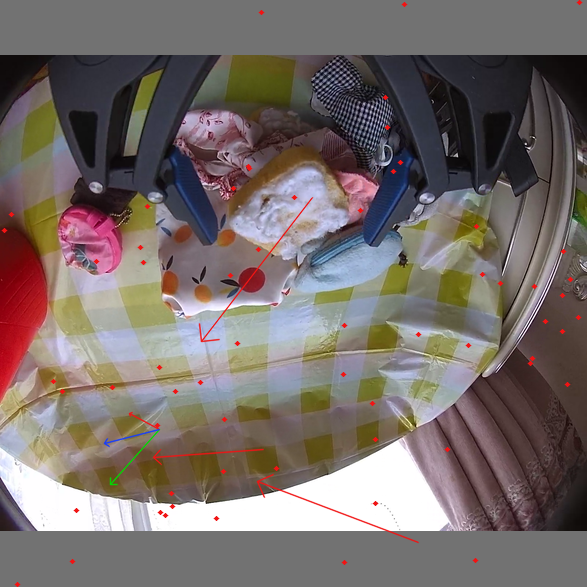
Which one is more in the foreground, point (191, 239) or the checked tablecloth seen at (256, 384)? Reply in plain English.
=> Point (191, 239).
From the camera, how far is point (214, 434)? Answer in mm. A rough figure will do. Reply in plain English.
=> Estimated at 334 mm.
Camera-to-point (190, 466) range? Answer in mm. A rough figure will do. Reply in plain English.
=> Maybe 294 mm.
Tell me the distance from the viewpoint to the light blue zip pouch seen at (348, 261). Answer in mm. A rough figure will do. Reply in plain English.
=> The camera is 167 mm from the light blue zip pouch seen at (348, 261).
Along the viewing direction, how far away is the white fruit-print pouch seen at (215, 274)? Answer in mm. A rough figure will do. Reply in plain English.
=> It's roughly 153 mm from the lens.
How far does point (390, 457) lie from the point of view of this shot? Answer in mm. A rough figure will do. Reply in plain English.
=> 412 mm, roughly.
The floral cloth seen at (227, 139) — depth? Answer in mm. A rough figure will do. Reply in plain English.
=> It's 112 mm away.
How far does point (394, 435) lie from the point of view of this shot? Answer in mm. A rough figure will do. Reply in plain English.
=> I'd say 404 mm.
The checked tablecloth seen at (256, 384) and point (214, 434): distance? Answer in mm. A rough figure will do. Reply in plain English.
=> Roughly 133 mm.
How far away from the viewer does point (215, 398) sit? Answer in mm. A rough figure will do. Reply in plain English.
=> It's roughly 322 mm from the lens.
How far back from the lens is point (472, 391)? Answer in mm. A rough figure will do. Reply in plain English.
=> 308 mm, roughly.
